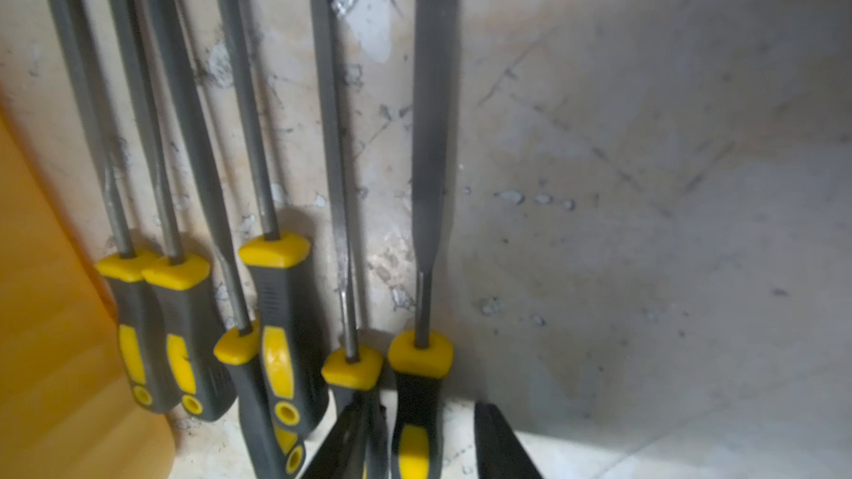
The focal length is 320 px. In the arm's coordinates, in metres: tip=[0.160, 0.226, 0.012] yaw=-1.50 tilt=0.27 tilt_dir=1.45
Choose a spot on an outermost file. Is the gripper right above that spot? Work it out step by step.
Outermost file: pixel (419, 437)
Going straight down, the gripper lands at: (423, 428)
Error right in the image ≈ 0.000 m
Error up in the image ≈ 0.004 m
Image right, in the arm's axes = (cos(yaw), sin(yaw)) = (cos(-1.50), sin(-1.50)) = (0.071, -0.997)
Image up, in the arm's axes = (-sin(yaw), cos(yaw)) = (0.997, 0.071)
Move = error right × image right + error up × image up = 0.000 × (0.071, -0.997) + 0.004 × (0.997, 0.071) = (0.004, 0.000) m
Target = tip + move = (0.160, 0.226) + (0.004, 0.000) = (0.164, 0.226) m
Distance to move = √(0.004² + 0.000²) = 0.004 m
Lined up (within 0.02 m)? 0.004 < 0.02, so yes
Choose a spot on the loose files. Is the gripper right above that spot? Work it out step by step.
Loose files: pixel (282, 309)
Going straight down, the gripper lands at: (423, 428)
Error right in the image ≈ -0.039 m
Error up in the image ≈ 0.035 m
Image right, in the arm's axes = (cos(yaw), sin(yaw)) = (cos(-1.50), sin(-1.50)) = (0.071, -0.997)
Image up, in the arm's axes = (-sin(yaw), cos(yaw)) = (0.997, 0.071)
Move = error right × image right + error up × image up = -0.039 × (0.071, -0.997) + 0.035 × (0.997, 0.071) = (0.032, 0.041) m
Target = tip + move = (0.160, 0.226) + (0.032, 0.041) = (0.192, 0.267) m
Distance to move = √(0.032² + 0.041²) = 0.052 m
Lined up (within 0.02 m)? 0.052 ≥ 0.02, so no
